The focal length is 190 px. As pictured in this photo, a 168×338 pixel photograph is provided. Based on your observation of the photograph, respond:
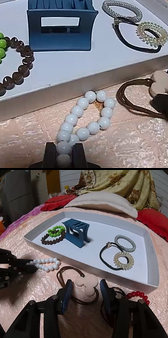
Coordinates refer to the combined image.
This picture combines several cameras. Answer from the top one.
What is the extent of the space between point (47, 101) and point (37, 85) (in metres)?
0.03

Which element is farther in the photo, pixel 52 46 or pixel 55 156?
pixel 52 46

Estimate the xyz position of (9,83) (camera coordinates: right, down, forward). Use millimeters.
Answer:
(-61, -1, 145)

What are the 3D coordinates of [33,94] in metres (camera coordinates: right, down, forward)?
(-0.033, 0.007, 0.120)

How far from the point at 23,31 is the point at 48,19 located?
0.123 feet

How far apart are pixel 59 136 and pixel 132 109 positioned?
0.218ft

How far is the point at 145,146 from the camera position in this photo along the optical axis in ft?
0.44

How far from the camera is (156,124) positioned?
0.488 feet

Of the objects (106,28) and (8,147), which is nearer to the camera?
(8,147)

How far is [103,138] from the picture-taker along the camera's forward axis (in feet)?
0.44

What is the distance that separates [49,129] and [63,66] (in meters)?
0.07

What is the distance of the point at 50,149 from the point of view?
105mm

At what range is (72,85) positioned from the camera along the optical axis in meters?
0.14

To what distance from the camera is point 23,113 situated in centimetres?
13.3

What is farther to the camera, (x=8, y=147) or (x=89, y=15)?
(x=89, y=15)

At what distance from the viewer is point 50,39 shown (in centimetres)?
17.8

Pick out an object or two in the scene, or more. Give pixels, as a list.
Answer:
- white bead bracelet (89, 116)

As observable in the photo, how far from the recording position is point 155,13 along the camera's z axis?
285 mm
